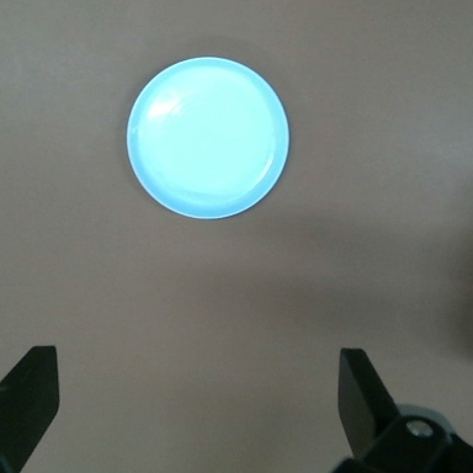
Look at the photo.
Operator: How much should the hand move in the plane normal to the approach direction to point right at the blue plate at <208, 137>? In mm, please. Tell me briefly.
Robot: You'd move 13 mm left and 94 mm up.
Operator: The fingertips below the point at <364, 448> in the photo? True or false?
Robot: False.
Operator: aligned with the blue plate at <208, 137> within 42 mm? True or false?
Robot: false
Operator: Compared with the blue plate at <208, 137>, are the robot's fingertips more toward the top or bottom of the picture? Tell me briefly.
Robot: The robot's fingertips are closer to the bottom edge than the blue plate at <208, 137>.
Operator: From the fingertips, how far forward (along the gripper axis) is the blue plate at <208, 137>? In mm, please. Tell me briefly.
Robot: 408 mm more.
